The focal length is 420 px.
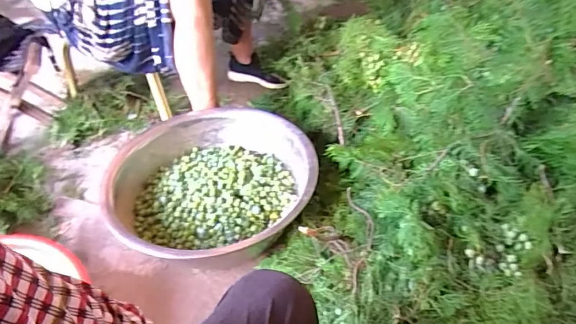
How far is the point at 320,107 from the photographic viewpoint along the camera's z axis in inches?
45.46

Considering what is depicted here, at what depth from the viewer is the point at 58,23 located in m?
0.99

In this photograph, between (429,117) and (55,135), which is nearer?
(429,117)

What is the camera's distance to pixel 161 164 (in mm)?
1042

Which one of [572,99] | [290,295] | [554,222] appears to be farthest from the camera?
[572,99]

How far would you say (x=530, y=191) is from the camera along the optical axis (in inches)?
31.18

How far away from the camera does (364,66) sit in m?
1.08

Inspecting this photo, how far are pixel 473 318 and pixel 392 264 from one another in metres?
0.16

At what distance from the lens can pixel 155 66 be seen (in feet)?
3.37

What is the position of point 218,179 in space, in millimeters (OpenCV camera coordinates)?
(-159, 41, 961)

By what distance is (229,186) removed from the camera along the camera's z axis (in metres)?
0.95

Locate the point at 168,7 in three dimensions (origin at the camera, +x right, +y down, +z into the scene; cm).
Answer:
(-25.9, -33.6, 90.7)

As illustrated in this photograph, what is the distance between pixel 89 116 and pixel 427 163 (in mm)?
938

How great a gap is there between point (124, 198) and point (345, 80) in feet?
2.07

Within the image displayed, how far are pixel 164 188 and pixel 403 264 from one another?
1.803 feet

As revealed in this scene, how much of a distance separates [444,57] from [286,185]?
46.4 centimetres

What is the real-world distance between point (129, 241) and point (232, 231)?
0.704 ft

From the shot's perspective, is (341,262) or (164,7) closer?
(341,262)

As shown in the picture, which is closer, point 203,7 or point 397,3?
point 203,7

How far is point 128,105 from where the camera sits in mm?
1265

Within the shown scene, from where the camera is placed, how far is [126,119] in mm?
1243

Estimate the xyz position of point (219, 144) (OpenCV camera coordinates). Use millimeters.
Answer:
(-178, -45, 1081)

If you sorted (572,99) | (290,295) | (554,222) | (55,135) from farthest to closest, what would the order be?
(55,135) > (572,99) > (554,222) > (290,295)
